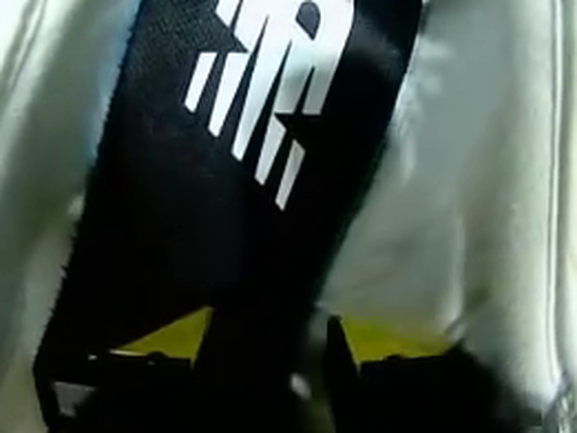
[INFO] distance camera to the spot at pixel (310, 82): 0.09 meters
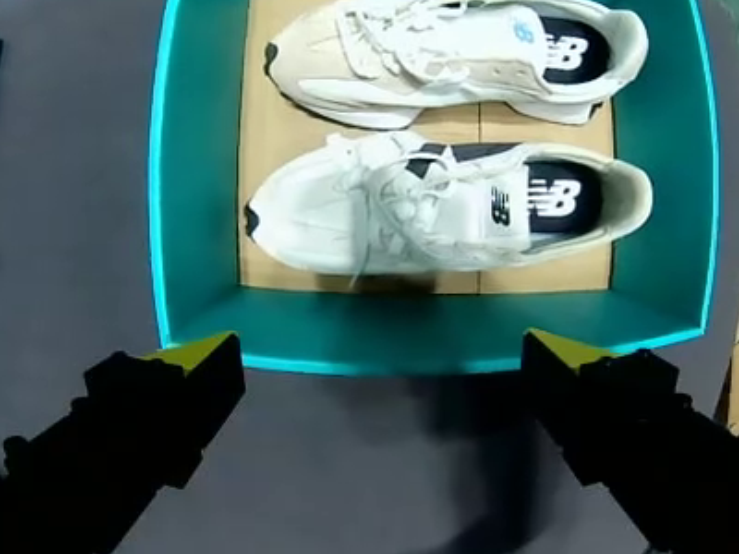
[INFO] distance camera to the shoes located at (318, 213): 0.26 meters
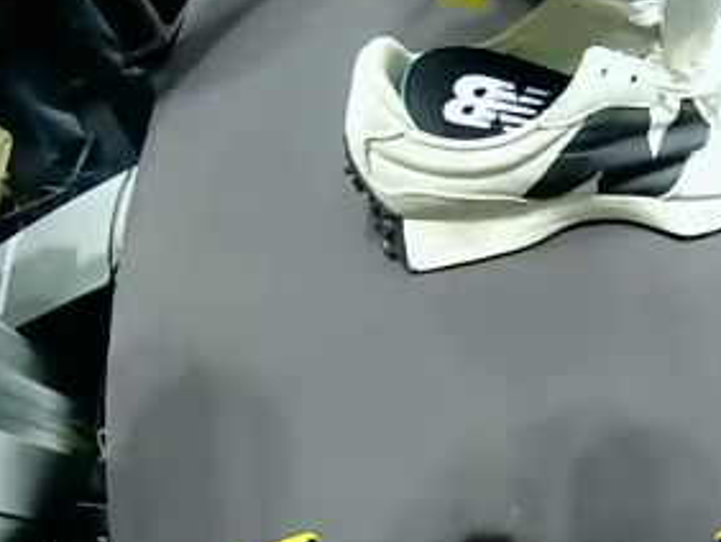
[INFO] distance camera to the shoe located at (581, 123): 0.22 meters
